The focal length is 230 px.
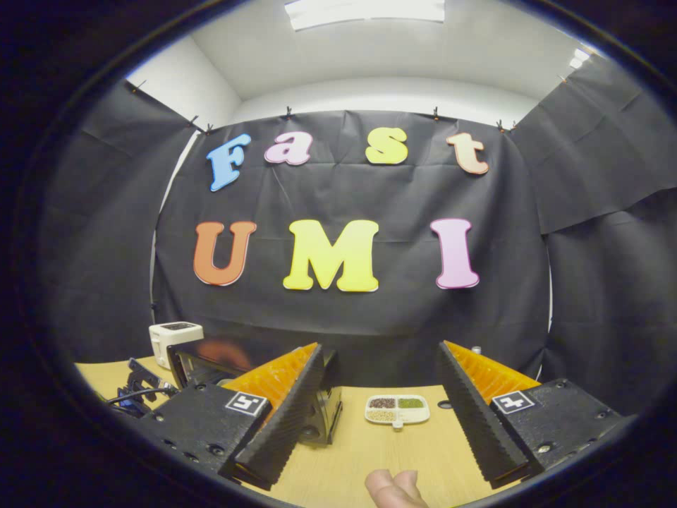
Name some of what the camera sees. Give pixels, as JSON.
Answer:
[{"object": "oven", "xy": [206, 361]}]

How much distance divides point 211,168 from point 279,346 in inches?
37.48

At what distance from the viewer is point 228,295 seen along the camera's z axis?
82.4 cm

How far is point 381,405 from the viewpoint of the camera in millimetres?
462

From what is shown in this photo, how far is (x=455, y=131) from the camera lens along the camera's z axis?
2.838ft

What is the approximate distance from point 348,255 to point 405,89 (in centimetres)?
152.5

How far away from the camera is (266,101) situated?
4.747ft

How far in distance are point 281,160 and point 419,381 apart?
1.162 m

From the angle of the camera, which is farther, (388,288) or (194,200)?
(194,200)

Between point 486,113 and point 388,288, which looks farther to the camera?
point 486,113

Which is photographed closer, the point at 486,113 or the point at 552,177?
the point at 552,177

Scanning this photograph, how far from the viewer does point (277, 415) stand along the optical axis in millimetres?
64

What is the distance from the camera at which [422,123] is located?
897mm

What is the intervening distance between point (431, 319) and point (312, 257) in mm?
493

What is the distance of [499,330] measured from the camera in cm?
65.0

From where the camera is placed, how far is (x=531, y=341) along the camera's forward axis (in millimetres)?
600

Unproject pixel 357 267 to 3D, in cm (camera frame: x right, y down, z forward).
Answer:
(6.8, 5.5, 79.9)

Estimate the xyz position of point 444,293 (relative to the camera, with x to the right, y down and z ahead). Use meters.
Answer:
(0.370, 0.160, 0.723)
